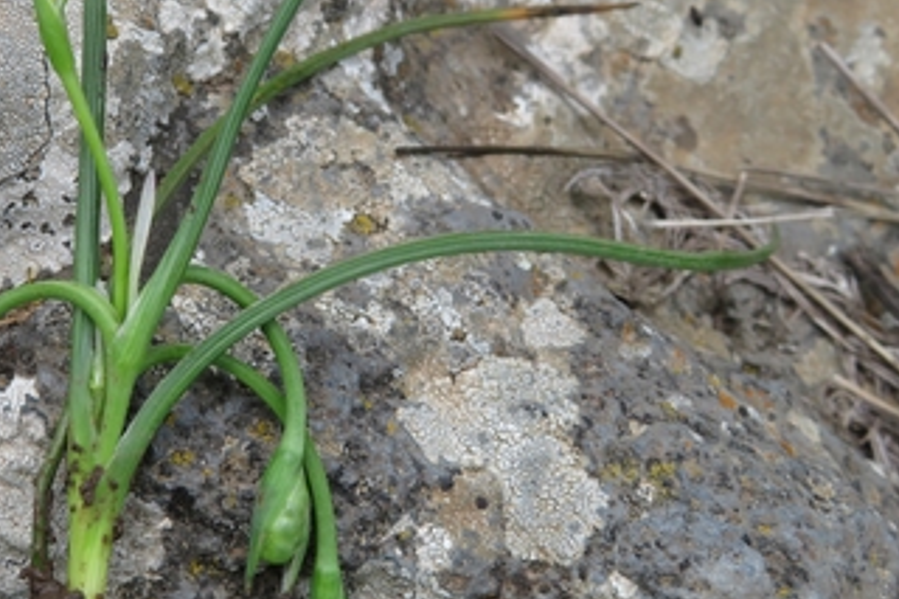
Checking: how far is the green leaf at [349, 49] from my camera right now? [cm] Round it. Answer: About 22 cm.
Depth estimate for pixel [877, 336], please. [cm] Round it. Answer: It's 25 cm away.
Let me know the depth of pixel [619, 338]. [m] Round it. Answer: 0.22 m or so.
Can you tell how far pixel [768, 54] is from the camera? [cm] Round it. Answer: That's 26 cm.
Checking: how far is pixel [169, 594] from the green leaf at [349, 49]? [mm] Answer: It comes to 53 mm.
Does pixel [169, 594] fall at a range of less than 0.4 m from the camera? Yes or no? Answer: yes
